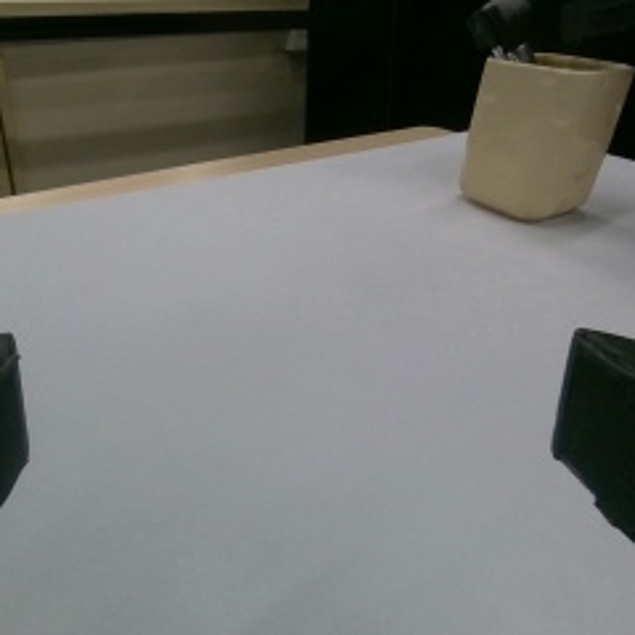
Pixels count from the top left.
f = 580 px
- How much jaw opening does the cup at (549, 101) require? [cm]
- My estimate is 9.7 cm.
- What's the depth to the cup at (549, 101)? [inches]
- The camera is 15.4 in from the cup at (549, 101).
